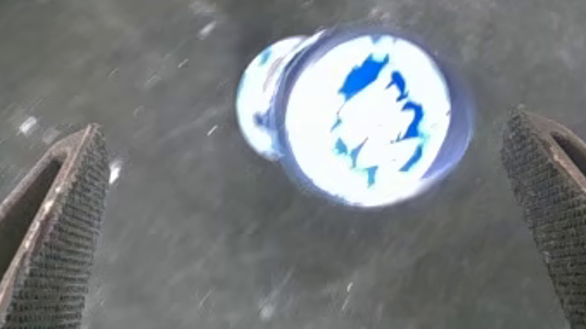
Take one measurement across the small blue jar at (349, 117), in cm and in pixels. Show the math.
Physical size ≈ 4.9 cm
Edges: (293, 177), (421, 43)
Size in pixels = √((421 - 293)² + (177 - 43)²) = 185 px
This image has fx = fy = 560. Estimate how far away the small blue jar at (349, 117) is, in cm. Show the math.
Distance from the camera = focal length · physical size / size in pixels = 560 · 4.9 / 185 = 14.8 cm
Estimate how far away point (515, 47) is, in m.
0.243
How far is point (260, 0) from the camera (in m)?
0.218
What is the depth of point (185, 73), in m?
0.217
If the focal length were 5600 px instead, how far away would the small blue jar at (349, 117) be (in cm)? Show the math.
Distance from the camera = focal length · physical size / size in pixels = 5600 · 4.9 / 185 = 148.3 cm
